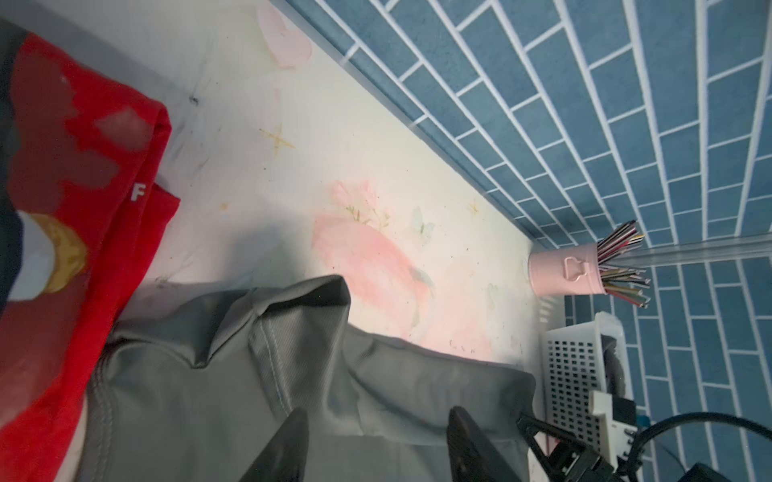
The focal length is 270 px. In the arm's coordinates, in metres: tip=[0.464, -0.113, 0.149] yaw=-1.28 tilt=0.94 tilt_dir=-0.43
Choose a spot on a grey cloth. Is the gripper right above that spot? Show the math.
Grey cloth: at (202, 378)
Where the gripper would land: (242, 367)
Gap right in the image ~ -0.024 m
Gap up in the image ~ -0.004 m
Image right, in the arm's axes = (cos(yaw), sin(yaw)) = (cos(-1.28), sin(-1.28)) = (0.287, -0.958)
Image up, in the arm's axes = (-sin(yaw), cos(yaw)) = (0.958, 0.287)
Move = gap right * image right + gap up * image up = -0.024 * (0.287, -0.958) + (-0.004) * (0.958, 0.287) = (-0.011, 0.022) m
New position = tip + move = (0.464, -0.113) + (-0.011, 0.022) = (0.453, -0.091) m
Distance to move = sqrt((-0.011)**2 + 0.022**2) = 0.025 m
Lined up (within 0.02 m)? 0.025 >= 0.02, so no
